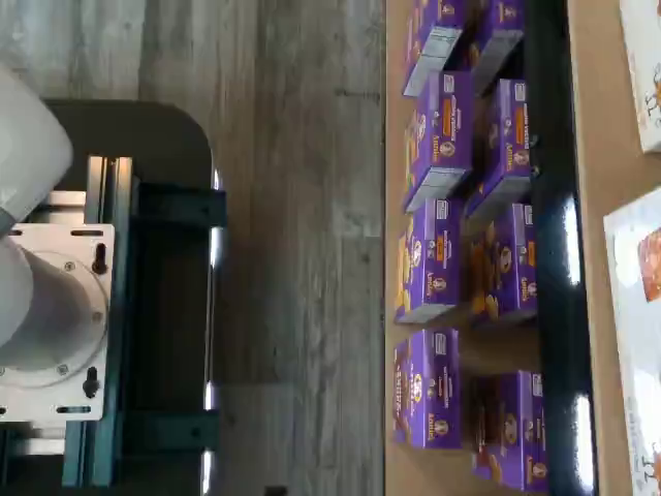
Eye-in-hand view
Question: camera to pixel (57, 80) distance pls
Answer: Somewhere near 106.0 cm.

Question: How far is pixel (307, 179) from me, looking through this camera?
Answer: Approximately 104.4 cm.

Question: Checking: how far is pixel (190, 73) from my camera right now?
Answer: Depth: 107.1 cm.

Question: How long would a straight line from pixel (190, 73) to pixel (301, 455) be?
Answer: I'd say 65.7 cm.

Question: Pixel (257, 346) is less than 200 cm from camera, true?
Answer: Yep.

Question: Depth of pixel (345, 112) from the viewer?
Answer: I'd say 107.1 cm.

Question: please estimate depth for pixel (301, 455)
Answer: Estimated at 95.9 cm.

